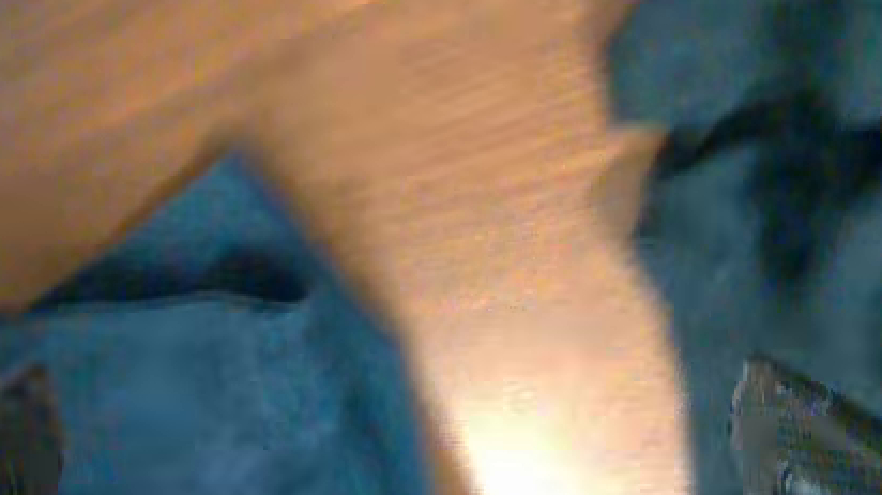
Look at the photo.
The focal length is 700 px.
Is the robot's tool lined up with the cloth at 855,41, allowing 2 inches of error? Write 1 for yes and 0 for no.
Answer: 0
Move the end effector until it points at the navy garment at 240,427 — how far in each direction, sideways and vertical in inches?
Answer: left by 2.7 inches / down by 6.3 inches
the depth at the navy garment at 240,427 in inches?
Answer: approximately 11.4 inches
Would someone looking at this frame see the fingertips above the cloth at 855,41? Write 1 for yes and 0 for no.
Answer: 0
